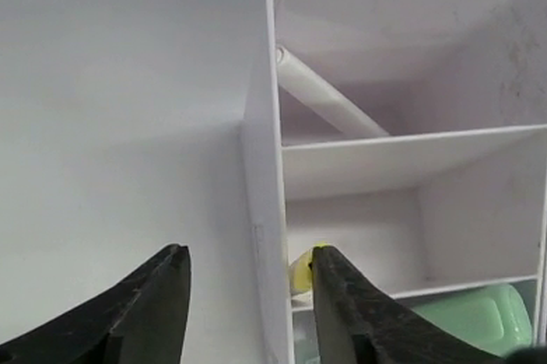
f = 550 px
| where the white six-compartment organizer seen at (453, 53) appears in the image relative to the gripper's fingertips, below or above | above |
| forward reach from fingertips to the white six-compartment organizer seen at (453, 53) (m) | 0.10 |
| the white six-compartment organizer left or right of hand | right |
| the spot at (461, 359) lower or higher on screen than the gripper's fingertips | lower |
